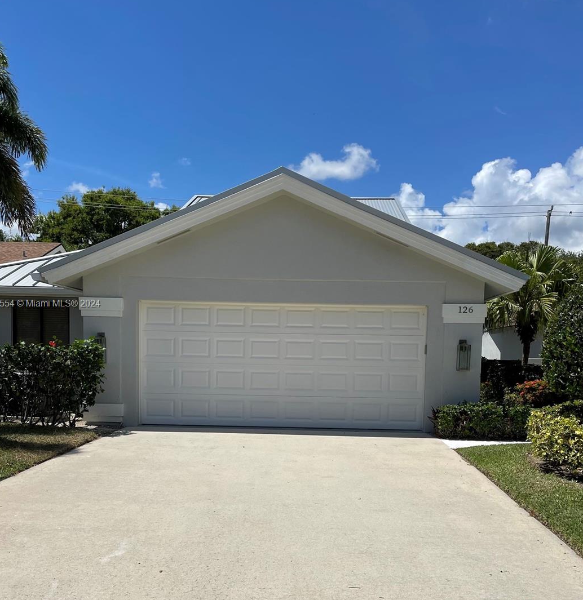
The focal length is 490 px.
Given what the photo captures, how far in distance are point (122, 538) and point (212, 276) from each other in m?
5.37

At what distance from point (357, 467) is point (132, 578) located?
3672 mm

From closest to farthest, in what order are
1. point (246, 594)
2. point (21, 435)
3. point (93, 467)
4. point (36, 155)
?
point (246, 594), point (93, 467), point (21, 435), point (36, 155)

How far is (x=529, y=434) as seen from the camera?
22.5ft

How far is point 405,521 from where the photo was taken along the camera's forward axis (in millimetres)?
4794

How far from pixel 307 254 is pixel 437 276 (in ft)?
7.82

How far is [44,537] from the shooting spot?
14.0ft

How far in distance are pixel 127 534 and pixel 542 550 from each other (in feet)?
12.0

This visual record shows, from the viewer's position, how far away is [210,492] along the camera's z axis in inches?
217

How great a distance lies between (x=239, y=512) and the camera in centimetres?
494

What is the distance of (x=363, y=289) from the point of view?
8.92 meters

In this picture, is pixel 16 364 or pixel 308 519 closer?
pixel 308 519

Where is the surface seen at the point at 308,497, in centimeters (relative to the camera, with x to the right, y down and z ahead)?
(19, 220, 543)

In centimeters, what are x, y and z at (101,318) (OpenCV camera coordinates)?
(-350, 33, 907)

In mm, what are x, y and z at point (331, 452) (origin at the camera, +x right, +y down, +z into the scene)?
(614, 2316, 7429)

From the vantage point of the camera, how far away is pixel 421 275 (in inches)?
349

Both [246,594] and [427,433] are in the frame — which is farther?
[427,433]

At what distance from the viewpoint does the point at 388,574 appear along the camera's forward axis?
3.74 m

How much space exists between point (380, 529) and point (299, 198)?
5.77m

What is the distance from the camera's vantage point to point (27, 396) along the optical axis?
857cm

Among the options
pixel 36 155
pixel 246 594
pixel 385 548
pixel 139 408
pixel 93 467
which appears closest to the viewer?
pixel 246 594

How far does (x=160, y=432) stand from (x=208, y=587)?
530cm

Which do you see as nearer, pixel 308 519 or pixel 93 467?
pixel 308 519
